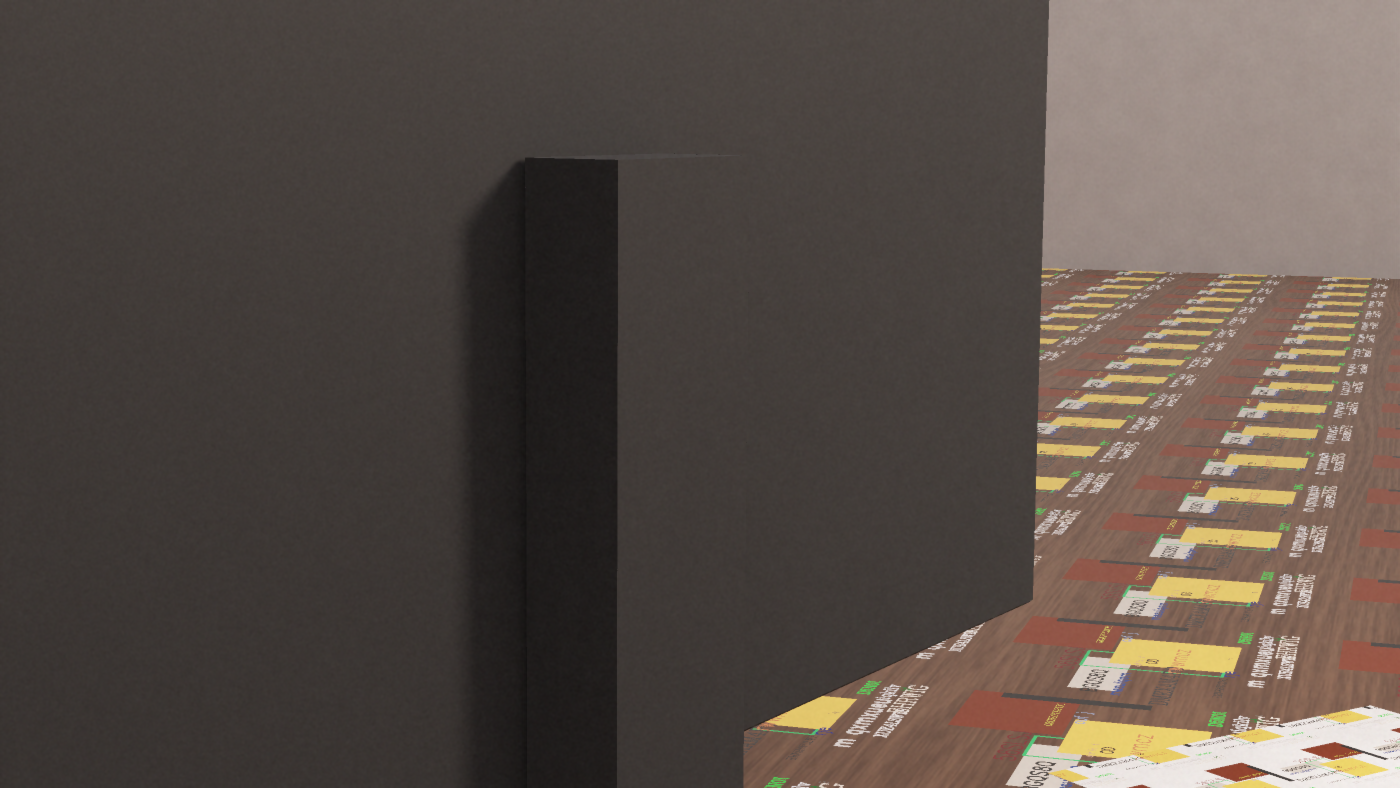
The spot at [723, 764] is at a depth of 53.7 centimetres.
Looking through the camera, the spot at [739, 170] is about 52.2 centimetres away.
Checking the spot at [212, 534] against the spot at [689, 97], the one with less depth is the spot at [212, 534].
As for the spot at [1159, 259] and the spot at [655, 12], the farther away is the spot at [1159, 259].
